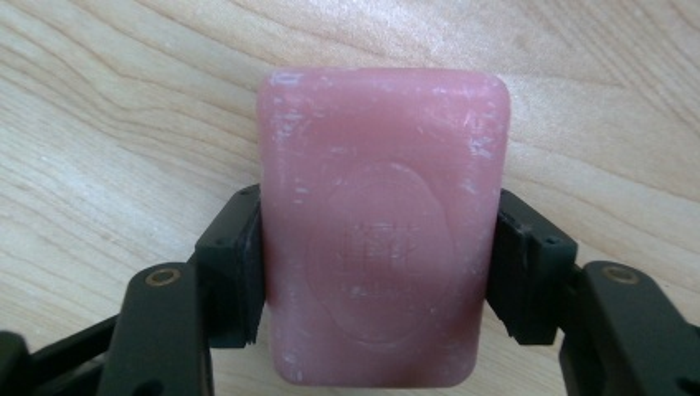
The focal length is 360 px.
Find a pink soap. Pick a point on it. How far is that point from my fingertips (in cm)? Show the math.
Where the fingertips would meet: pixel (377, 218), depth: about 11.2 cm
Pink soap: pixel (382, 137), depth: about 6.4 cm
Forward = object depth - fingertip depth = 6.4 - 11.2 = -4.8 cm
Right of the fingertips: about -0.3 cm
Down from the fingertips: about -1.7 cm
Distance = sqrt(forward^2 + right^2 + down^2) = sqrt((-4.8)^2 + (-0.3)^2 + (-1.7)^2) = 5.1 cm
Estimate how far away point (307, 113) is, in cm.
6.3
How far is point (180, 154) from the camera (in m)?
0.10
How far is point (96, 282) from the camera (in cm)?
11.3
